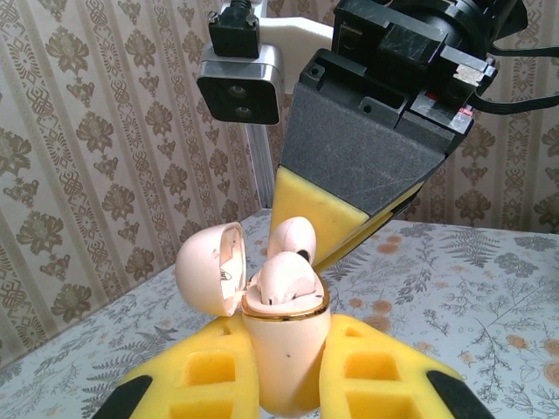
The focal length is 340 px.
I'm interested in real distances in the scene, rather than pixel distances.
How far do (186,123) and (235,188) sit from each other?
22.4 centimetres

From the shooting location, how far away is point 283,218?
4.82 inches

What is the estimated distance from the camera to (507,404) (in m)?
0.330

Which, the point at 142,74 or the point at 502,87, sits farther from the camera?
the point at 142,74

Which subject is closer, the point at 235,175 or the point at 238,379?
the point at 238,379

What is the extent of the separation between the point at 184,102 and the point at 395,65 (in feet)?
2.370

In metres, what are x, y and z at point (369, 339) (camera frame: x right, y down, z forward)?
(0.019, 0.028, 0.075)

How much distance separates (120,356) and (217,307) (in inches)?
19.26

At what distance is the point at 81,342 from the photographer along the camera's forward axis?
522 millimetres

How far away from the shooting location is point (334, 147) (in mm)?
118

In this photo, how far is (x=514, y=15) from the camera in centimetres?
18.0

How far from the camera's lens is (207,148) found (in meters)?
0.836

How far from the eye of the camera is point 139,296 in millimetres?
623

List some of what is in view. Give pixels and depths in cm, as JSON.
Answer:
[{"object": "open charging case", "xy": [284, 358], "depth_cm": 7.4}]

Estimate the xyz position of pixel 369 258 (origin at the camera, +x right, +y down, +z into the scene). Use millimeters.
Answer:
(161, 90, 626)

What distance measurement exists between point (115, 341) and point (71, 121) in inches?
14.73

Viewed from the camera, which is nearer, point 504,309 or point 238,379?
point 238,379

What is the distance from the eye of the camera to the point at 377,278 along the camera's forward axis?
0.562 m
